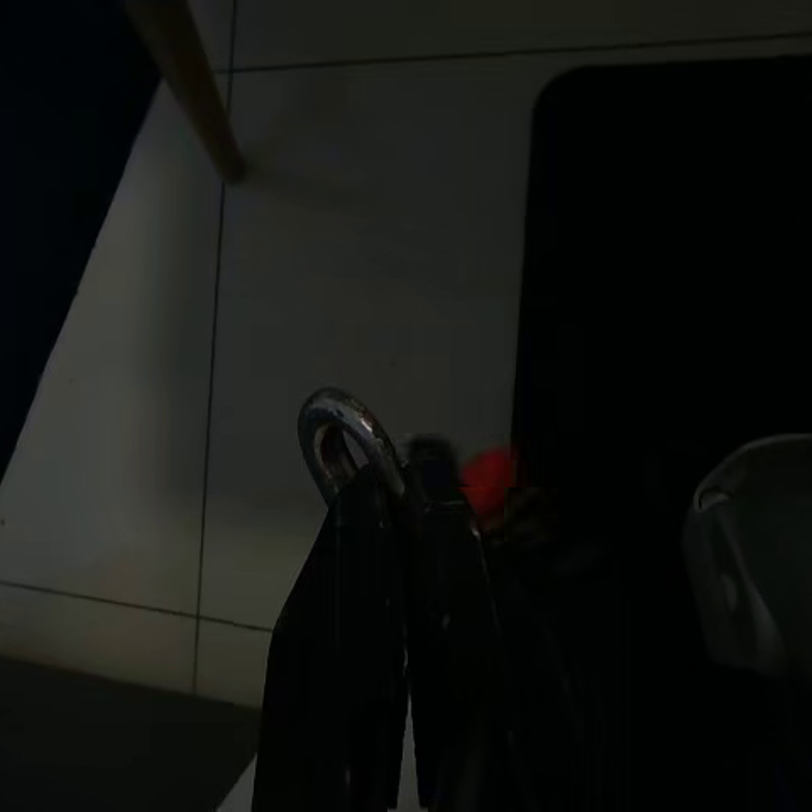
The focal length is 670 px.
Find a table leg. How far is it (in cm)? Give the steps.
Position in the image: (193, 87)
Opposite edges: (172, 96), (214, 73)
Span in pixels = sqrt((214 - 172)^2 + (96 - 73)^2) = 48 px
Actual span: about 3.7 cm
Depth = focal length * actual span / span in pixels = 670 * 3.7 / 48 = 51.6 cm
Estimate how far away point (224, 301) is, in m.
0.675
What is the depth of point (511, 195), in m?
0.613
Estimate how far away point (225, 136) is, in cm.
60.4
